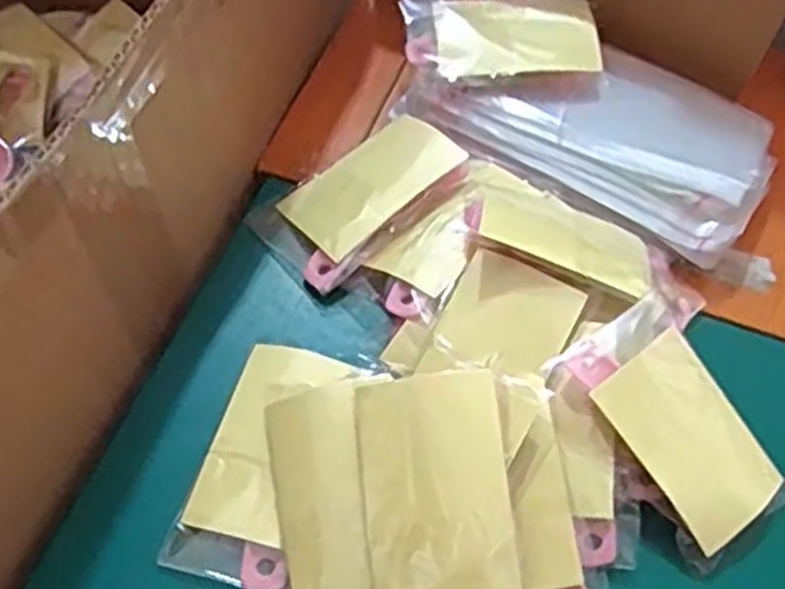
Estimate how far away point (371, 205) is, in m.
0.44
